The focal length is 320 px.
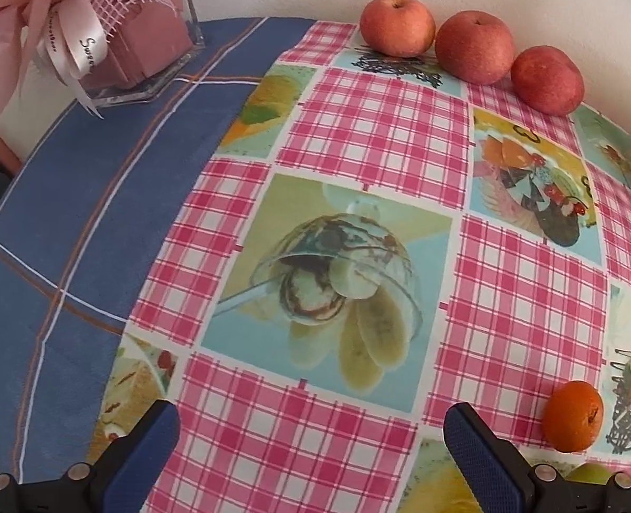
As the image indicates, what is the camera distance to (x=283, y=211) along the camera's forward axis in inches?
7.52

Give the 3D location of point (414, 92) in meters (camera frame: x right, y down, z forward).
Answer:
(0.081, -0.138, 0.233)

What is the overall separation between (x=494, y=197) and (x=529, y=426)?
14.2 centimetres

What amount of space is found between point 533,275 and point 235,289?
0.18 m

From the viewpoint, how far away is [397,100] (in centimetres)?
22.7

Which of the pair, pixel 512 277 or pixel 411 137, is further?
pixel 411 137

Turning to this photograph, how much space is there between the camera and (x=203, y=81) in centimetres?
26.7

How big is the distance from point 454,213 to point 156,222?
190 mm

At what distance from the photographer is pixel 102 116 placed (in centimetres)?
26.6

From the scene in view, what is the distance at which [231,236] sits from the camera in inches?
7.33

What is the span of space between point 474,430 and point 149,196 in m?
0.23

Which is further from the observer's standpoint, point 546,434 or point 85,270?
point 85,270

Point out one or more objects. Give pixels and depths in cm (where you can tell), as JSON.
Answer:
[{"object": "round orange mandarin", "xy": [572, 416], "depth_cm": 10.5}, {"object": "clear hexagonal glass vase", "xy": [151, 64]}]

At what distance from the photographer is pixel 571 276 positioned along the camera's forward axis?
163mm

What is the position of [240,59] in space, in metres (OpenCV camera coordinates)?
(-0.074, -0.205, 0.280)

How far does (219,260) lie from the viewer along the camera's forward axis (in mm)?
180

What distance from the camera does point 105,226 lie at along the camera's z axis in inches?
7.85

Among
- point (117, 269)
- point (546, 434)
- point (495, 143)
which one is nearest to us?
point (546, 434)
